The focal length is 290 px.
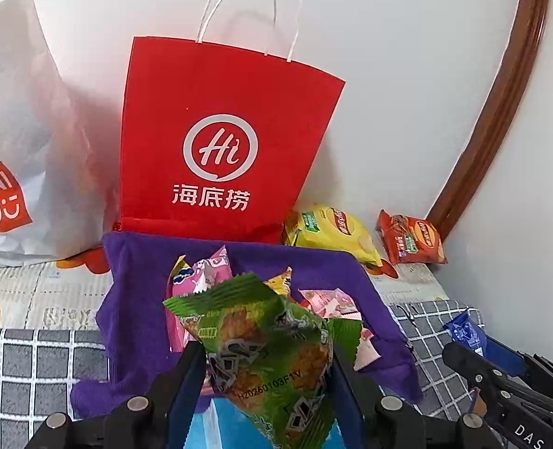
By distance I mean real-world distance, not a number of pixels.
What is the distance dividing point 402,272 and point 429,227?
0.16m

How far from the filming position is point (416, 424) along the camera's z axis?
0.06 m

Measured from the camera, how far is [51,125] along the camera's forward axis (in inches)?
8.15

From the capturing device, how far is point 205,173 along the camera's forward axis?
33.0 cm

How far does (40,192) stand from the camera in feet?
0.74

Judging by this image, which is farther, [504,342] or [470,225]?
[470,225]

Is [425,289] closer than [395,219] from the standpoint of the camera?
Yes

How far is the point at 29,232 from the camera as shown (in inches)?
9.49

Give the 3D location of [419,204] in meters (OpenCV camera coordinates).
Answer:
(0.354, -0.062, 0.654)

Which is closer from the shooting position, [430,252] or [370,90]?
[370,90]

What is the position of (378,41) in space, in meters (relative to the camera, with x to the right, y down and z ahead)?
(0.170, -0.317, 0.393)

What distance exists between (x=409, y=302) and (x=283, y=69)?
408 millimetres

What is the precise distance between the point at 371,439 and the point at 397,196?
2.048ft

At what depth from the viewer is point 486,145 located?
538 mm

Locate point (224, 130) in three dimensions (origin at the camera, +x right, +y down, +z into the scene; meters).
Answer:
(-0.055, -0.105, 0.304)

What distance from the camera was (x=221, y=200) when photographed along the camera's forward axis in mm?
355

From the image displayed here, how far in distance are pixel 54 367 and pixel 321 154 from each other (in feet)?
1.63

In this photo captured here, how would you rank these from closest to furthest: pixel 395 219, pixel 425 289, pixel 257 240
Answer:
pixel 257 240 → pixel 425 289 → pixel 395 219

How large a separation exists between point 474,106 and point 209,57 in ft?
1.96

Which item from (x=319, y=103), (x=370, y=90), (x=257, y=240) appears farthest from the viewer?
(x=370, y=90)

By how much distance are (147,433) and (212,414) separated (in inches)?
5.97

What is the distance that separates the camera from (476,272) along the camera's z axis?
0.57 m

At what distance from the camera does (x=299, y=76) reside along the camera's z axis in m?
0.28
